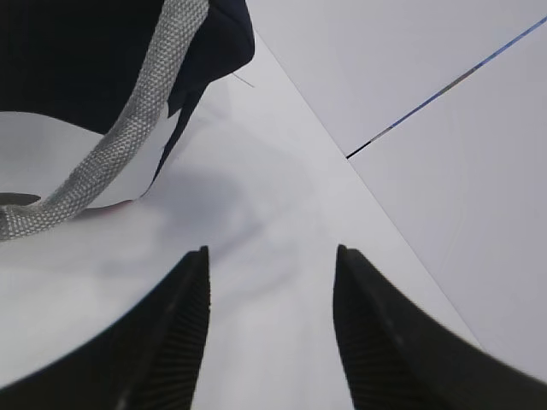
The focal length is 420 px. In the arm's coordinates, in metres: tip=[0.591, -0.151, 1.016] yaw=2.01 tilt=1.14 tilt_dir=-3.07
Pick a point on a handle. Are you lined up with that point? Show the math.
Handle: pixel (128, 128)
Going straight down, the gripper lands at: (51, 386)
Gap right in the image ≈ -0.032 m (as if seen from straight overhead; perspective puts the point's pixel right of the landing spot)
Gap up in the image ≈ 0.081 m
Image right, in the arm's axes = (cos(yaw), sin(yaw)) = (cos(2.01), sin(2.01)) = (-0.425, 0.905)
Image up, in the arm's axes = (-sin(yaw), cos(yaw)) = (-0.905, -0.425)
Move = gap right × image right + gap up × image up = -0.032 × (-0.425, 0.905) + 0.081 × (-0.905, -0.425) = (-0.060, -0.063) m
New position = tip + move = (0.591, -0.151) + (-0.060, -0.063) = (0.531, -0.214) m
Distance to move = √((-0.060)² + (-0.063)²) = 0.087 m
Lined up (within 0.02 m)? 0.087 ≥ 0.02, so no
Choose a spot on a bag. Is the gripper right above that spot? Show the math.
Bag: pixel (85, 51)
Going straight down, the gripper lands at: (51, 386)
Gap right in the image ≈ -0.058 m (as if seen from straight overhead; perspective puts the point's pixel right of the landing spot)
Gap up in the image ≈ 0.107 m
Image right, in the arm's axes = (cos(yaw), sin(yaw)) = (cos(2.01), sin(2.01)) = (-0.425, 0.905)
Image up, in the arm's axes = (-sin(yaw), cos(yaw)) = (-0.905, -0.425)
Move = gap right × image right + gap up × image up = -0.058 × (-0.425, 0.905) + 0.107 × (-0.905, -0.425) = (-0.072, -0.098) m
New position = tip + move = (0.591, -0.151) + (-0.072, -0.098) = (0.519, -0.249) m
Distance to move = √((-0.072)² + (-0.098)²) = 0.122 m
Lined up (within 0.02 m)? 0.122 ≥ 0.02, so no
